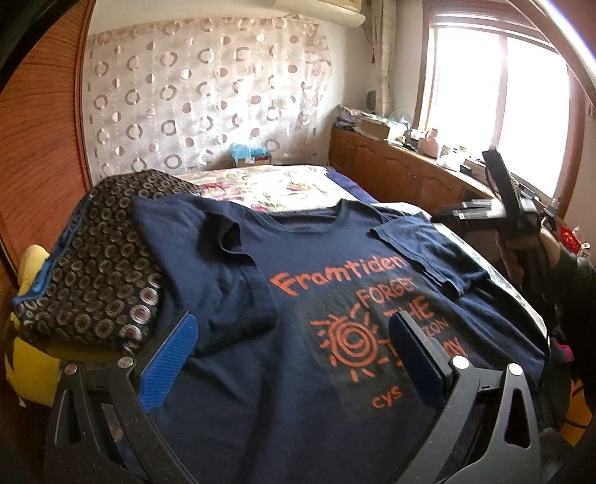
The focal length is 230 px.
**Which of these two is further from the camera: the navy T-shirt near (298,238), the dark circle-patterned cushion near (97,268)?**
The navy T-shirt lies farther out.

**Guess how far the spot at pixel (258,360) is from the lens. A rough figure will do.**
I'd say 18 cm.

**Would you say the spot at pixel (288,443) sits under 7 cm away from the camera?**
no

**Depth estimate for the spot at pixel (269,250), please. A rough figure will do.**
30 cm, roughly.

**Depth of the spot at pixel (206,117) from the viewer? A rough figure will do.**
I'd estimate 157 cm.

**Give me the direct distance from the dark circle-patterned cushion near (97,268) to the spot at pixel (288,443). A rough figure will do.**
It's about 23 cm.

